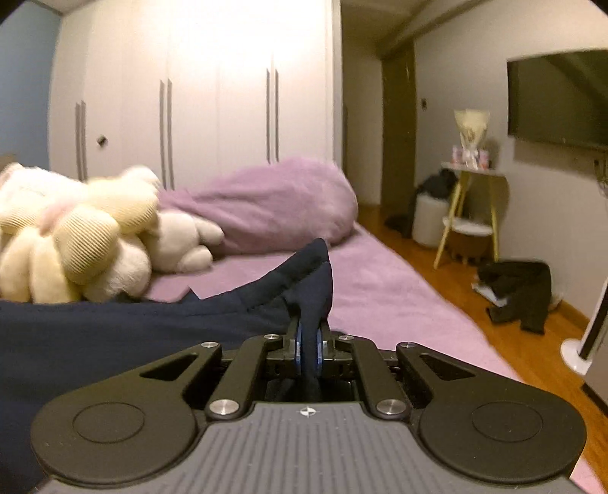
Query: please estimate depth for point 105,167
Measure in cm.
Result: The camera is 171.0cm from point 105,167.
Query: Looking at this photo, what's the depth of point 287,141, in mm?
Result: I'd estimate 1915mm.
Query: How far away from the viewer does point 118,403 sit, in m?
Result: Depth: 0.049m.
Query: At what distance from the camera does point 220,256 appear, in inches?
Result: Somewhere near 27.8in.
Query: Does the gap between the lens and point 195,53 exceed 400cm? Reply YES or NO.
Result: NO
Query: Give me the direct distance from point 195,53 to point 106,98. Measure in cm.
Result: About 79.1cm.
